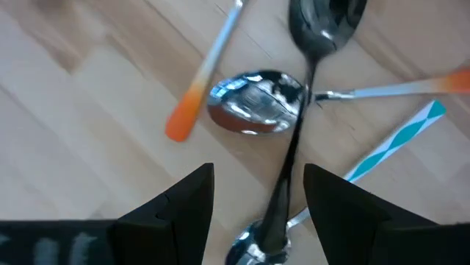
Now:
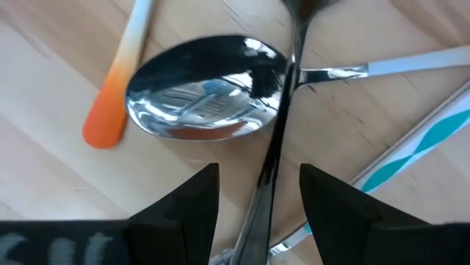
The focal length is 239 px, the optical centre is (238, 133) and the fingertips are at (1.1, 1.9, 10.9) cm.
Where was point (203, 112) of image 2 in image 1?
[260, 114]
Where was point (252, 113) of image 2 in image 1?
[283, 117]
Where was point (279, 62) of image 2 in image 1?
[299, 88]
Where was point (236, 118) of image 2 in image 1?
[274, 119]
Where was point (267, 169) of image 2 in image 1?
[286, 163]
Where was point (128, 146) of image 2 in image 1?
[194, 141]
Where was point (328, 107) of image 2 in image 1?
[330, 117]
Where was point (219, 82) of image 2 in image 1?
[267, 96]
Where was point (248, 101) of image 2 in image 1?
[280, 109]
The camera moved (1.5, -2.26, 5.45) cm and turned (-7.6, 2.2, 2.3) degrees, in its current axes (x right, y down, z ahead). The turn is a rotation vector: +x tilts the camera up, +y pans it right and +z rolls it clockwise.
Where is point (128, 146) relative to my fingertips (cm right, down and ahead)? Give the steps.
Match in image 1: (194, 141)
Lens distortion: small
Without the rotation = (194, 141) rotated by (7.6, -2.2, -2.3) degrees = (184, 111)
Parallax in x = 184 - 128 = 56 px
Pixels from centre = 184 - 238 = -54 px
Depth = (focal length * move right - pixels from centre * move ahead) / parallax = (239 * 1.5 - (-54) * 5.45) / 56 = (358.5 - (-294.3)) / 56 = 652.8 / 56 = 11.7 cm
Right of the camera = (x - centre x) * depth / focal length = (128 - 238) * 11.7 / 239 = -5.4 cm
Down from the camera = (y - centre y) * depth / focal length = (146 - 133) * 11.7 / 239 = 0.6 cm
Offset = (right, down, depth) - fingertips = (-5.4, 0.6, 11.7) - (1.1, 1.9, 10.9) = (-6.5, -1.3, 0.8) cm
Between the fingers? no
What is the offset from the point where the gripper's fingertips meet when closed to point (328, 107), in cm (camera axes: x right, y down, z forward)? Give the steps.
Match in image 1: (330, 117)
Lens distortion: small
Without the rotation = (330, 117) rotated by (7.6, -2.2, -2.3) degrees = (320, 82)
Parallax in y = 82 - 107 = -25 px
Pixels from centre = 82 - 133 = -51 px
Depth = (focal length * move down - pixels from centre * move ahead) / parallax = (239 * (-2.26) - (-51) * 5.45) / (-25) = (-540.14 - (-277.95)) / (-25) = -262.19 / (-25) = 10.5 cm
Right of the camera = (x - centre x) * depth / focal length = (328 - 238) * 10.5 / 239 = 4.0 cm
Down from the camera = (y - centre y) * depth / focal length = (107 - 133) * 10.5 / 239 = -1.1 cm
Offset = (right, down, depth) - fingertips = (4.0, -1.1, 10.5) - (1.1, 1.9, 10.9) = (2.9, -3.0, -0.4) cm
Between the fingers? no
